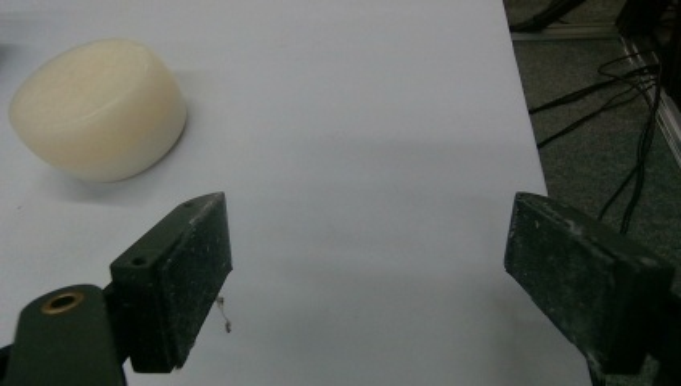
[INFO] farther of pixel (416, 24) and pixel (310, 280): pixel (416, 24)
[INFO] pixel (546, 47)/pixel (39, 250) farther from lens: pixel (546, 47)
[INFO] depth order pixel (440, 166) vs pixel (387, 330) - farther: pixel (440, 166)
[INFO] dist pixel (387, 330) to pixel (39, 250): 146mm
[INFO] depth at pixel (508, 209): 121mm
